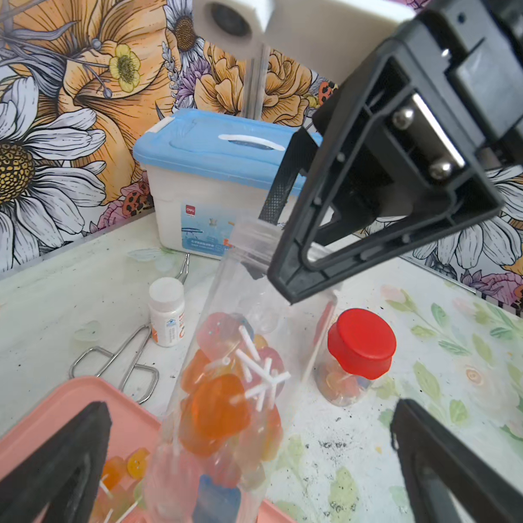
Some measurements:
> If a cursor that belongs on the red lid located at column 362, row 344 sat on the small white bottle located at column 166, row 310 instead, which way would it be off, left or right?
left
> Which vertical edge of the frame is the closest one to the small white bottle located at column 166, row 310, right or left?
left
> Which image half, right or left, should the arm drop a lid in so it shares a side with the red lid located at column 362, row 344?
right
